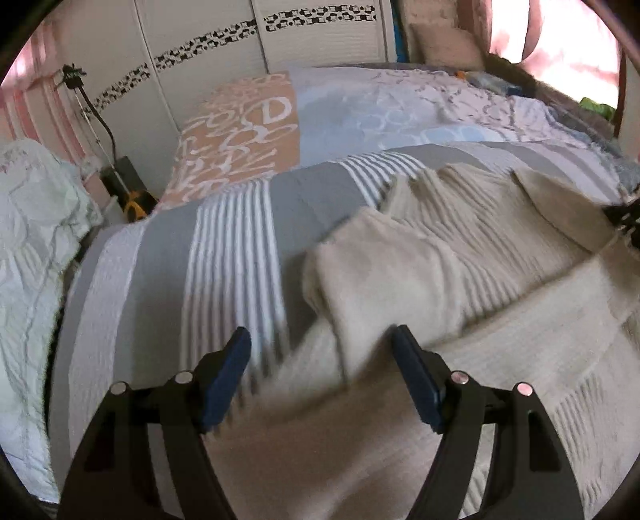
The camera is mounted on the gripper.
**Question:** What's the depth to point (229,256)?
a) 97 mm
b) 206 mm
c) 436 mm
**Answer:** b

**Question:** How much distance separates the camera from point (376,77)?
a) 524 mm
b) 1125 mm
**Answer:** b

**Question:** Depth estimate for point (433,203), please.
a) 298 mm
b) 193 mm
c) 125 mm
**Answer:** b

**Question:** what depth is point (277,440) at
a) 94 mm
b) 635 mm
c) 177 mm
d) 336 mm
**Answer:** a

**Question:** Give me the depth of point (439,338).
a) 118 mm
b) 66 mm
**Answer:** a

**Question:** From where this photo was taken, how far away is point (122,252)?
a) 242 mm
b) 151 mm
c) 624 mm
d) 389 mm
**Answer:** a

